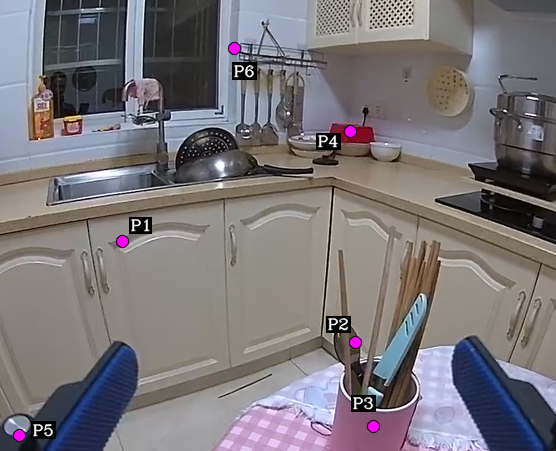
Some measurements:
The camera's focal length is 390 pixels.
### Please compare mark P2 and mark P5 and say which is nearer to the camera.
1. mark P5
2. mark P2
1.

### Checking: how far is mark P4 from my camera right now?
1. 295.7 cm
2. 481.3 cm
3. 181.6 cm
3.

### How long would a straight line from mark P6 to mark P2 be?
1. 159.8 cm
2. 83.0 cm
1.

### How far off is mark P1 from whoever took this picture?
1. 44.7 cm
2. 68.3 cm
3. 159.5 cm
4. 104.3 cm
4.

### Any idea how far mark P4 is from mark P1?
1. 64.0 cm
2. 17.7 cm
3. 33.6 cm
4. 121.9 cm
4.

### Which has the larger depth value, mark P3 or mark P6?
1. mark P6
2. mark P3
1.

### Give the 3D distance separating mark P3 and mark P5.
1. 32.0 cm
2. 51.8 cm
1.

